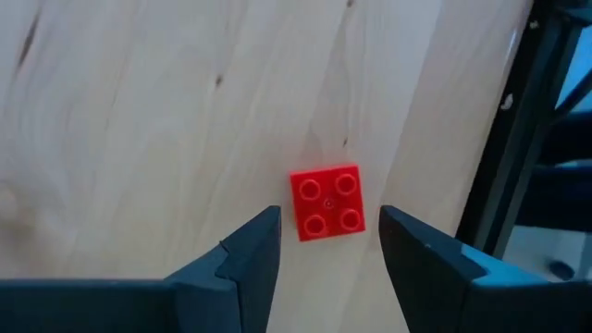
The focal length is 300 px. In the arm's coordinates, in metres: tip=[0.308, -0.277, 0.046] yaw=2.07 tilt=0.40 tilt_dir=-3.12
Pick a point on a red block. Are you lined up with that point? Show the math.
Red block: pixel (327, 188)
Spot straight below the gripper: (308, 210)
Gap right in the picture ≈ 0.008 m
Gap up in the picture ≈ 0.011 m
Picture right, in the arm's axes = (cos(yaw), sin(yaw)) = (cos(2.07), sin(2.07)) = (-0.479, 0.878)
Picture up, in the arm's axes = (-sin(yaw), cos(yaw)) = (-0.878, -0.479)
Move = gap right × picture right + gap up × picture up = 0.008 × (-0.479, 0.878) + 0.011 × (-0.878, -0.479) = (-0.013, 0.002) m
New position = tip + move = (0.308, -0.277) + (-0.013, 0.002) = (0.295, -0.275) m
Distance to move = √((-0.013)² + 0.002²) = 0.013 m
Lined up (within 0.02 m)? 0.013 < 0.02, so yes
